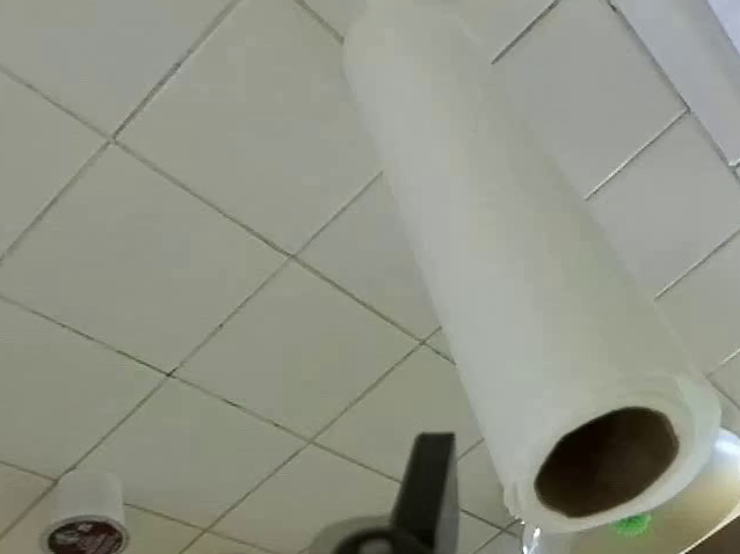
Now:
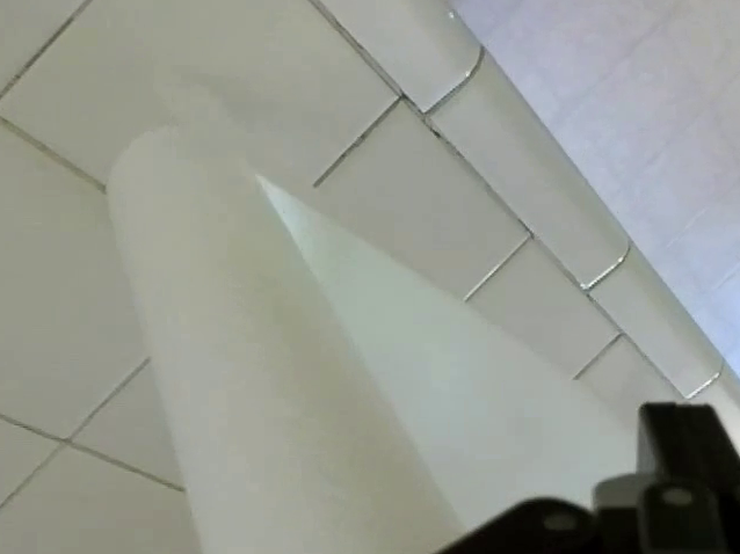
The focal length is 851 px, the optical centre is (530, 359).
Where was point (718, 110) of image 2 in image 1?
out of view
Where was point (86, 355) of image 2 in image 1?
[315, 184]
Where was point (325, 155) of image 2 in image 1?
[518, 23]
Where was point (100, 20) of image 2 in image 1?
out of view
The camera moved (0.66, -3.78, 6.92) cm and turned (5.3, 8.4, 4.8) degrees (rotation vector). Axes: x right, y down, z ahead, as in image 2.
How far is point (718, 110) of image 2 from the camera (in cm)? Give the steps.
Match in image 1: out of view, so can't triangulate
Estimated depth ≈ 167.3 cm
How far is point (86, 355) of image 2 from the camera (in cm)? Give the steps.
Match in image 1: (315, 184)
Lens distortion: small
With the camera's turn undone = (315, 184) rotated by (-5.3, -8.4, -4.8) degrees = (169, 283)
Shift in x = 169 - 86 = 83 px
Pixels from centre = 169 - 530 = -361 px
Depth = (focal length × move right - pixels from centre × move ahead) / shift = (851 × 0.66 - (-361) × 6.92) / 83 = (561.66 - (-2498.12)) / 83 = 3059.78 / 83 = 36.9 cm
